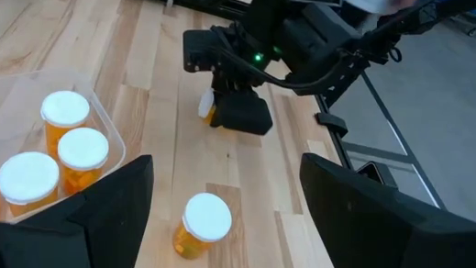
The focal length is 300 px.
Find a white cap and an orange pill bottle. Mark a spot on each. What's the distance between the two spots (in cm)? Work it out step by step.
White cap: at (28, 173), depth ≈ 22.0 cm
Orange pill bottle: at (65, 105), depth ≈ 30.2 cm
Offset across the image ≈ 5.4 cm
Depth offset = 30.2 - 22.0 = 8.2 cm
Total distance = √(offset across the image² + depth offset²) = √(5.4² + 8.2²) = 9.8 cm
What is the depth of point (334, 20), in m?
0.276
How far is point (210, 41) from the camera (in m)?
0.364
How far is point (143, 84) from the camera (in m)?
0.464
